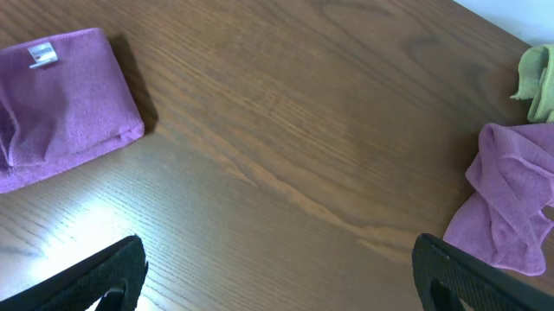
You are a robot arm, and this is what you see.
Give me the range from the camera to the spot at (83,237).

31.6 centimeters, roughly.

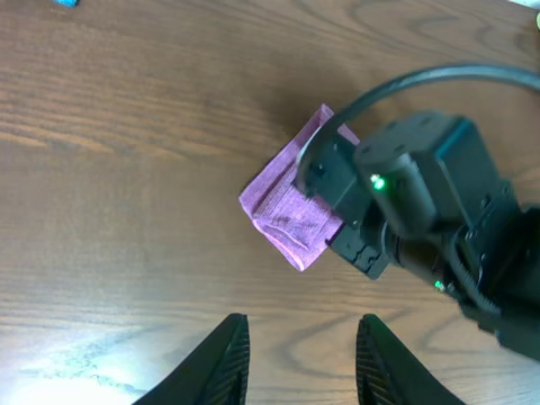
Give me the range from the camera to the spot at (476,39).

58.5 centimeters, roughly.

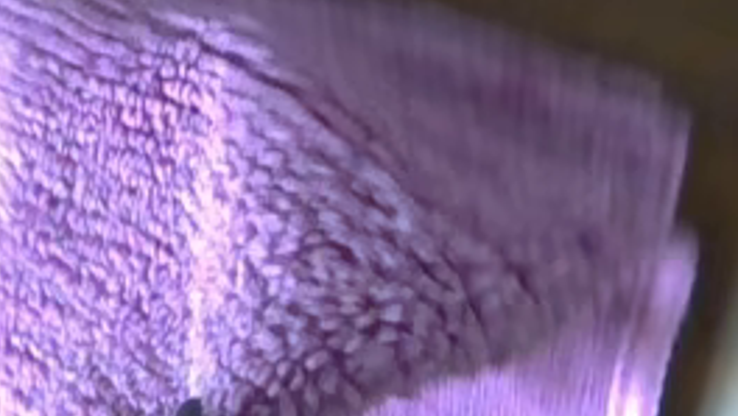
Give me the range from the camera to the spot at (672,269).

12.2 centimeters, roughly.

